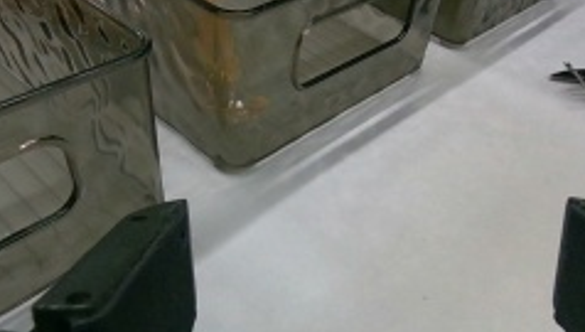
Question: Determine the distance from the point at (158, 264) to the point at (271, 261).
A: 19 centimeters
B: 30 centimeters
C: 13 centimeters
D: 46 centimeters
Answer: C

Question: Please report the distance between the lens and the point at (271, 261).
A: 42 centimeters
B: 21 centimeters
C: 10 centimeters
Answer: B

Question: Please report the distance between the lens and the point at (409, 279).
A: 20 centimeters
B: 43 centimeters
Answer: A

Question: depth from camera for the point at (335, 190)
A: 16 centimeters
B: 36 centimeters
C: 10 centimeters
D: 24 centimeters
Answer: D

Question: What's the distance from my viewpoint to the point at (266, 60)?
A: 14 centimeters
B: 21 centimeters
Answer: B

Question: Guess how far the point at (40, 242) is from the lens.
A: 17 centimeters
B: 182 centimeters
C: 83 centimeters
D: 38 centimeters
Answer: A

